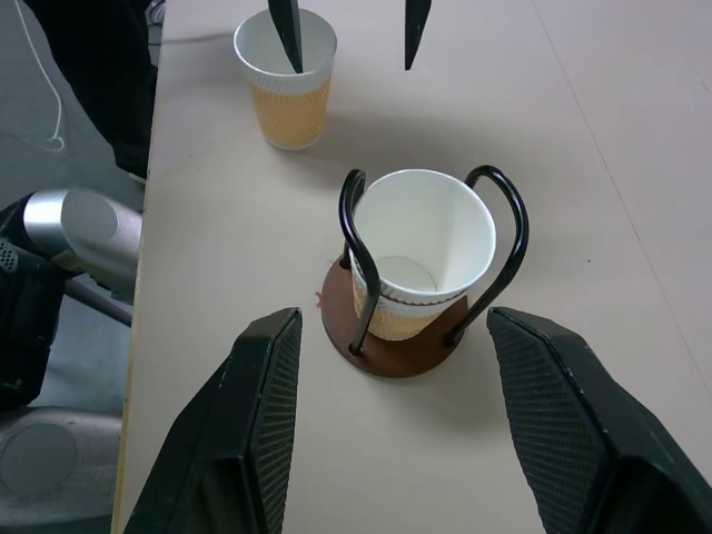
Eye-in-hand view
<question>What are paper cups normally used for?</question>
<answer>Holding drinks</answer>
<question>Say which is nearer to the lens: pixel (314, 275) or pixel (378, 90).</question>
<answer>pixel (314, 275)</answer>
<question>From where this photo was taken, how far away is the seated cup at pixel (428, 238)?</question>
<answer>Depth: 26.6 centimeters.</answer>
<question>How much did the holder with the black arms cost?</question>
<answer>Can't tell from the photo</answer>
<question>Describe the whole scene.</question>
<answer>A pale table holds two white and tan paper cups, one of them sitting in a brown-based holder with curved black arms. Dark gripper fingers reach in from the bottom of the view, and two more dark tips show at the top. Silver and black machinery and some dark fabric are visible off the left side of the table.</answer>
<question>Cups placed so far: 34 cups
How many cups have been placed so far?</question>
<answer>34 cups</answer>
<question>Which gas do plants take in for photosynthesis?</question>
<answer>Carbon dioxide</answer>
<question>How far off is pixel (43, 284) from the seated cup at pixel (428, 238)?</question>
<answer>About 38.1 centimeters, straight-line.</answer>
